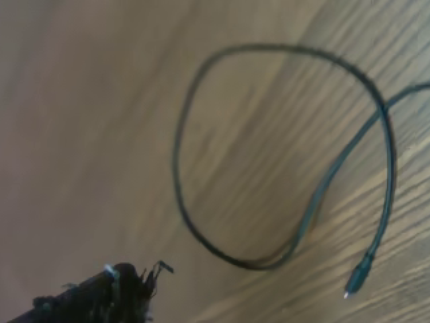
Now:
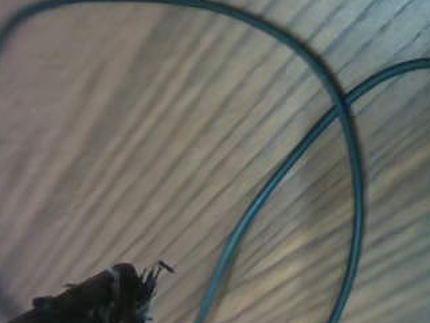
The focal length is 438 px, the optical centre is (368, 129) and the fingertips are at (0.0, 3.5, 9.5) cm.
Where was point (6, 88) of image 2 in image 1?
[203, 98]
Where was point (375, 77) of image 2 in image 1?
[401, 94]
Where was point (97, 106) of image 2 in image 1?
[250, 109]
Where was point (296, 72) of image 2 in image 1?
[358, 91]
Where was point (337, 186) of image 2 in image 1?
[379, 160]
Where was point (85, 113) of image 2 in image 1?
[244, 112]
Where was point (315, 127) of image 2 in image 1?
[367, 123]
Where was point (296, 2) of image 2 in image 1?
[359, 50]
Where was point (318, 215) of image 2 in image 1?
[368, 176]
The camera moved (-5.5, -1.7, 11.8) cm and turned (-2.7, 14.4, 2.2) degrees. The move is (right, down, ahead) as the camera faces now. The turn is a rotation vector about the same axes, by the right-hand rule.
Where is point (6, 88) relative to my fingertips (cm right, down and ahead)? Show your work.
Same point in image 1: (203, 98)
Lens distortion: too large to triangulate
Estimated depth ≈ 21.6 cm
Right of the camera ≈ -18.1 cm
Down from the camera ≈ -2.1 cm
From the fingertips = (right, down, depth) - fingertips = (-18.1, -2.1, 21.6) - (0.0, 3.5, 9.5) = (-18.1, -5.6, 12.1) cm
Between the fingers? no
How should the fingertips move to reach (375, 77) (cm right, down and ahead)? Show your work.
Same point in image 1: (401, 94)
Lens distortion: small
Corrected for the turn = (401, 94) rotated by (2.7, -14.4, -2.2) degrees = (288, 73)
Shift in x = 288 - 375 = -87 px
Pixels from centre = 288 - 368 = -80 px
Depth = (focal length · move right - pixels from centre · move ahead) / shift = (438 · (-5.5) - (-80) · 11.8) / (-87) = (-2409 - (-944)) / (-87) = -1465 / (-87) = 16.8 cm
Right of the camera = (x - centre x) · depth / focal length = (375 - 368) · 16.8 / 438 = 0.3 cm
Down from the camera = (y - centre y) · depth / focal length = (77 - 129) · 16.8 / 438 = -2.0 cm
From the fingertips = (right, down, depth) - fingertips = (0.3, -2.0, 16.8) - (0.0, 3.5, 9.5) = (0.3, -5.5, 7.3) cm
Between the fingers? no
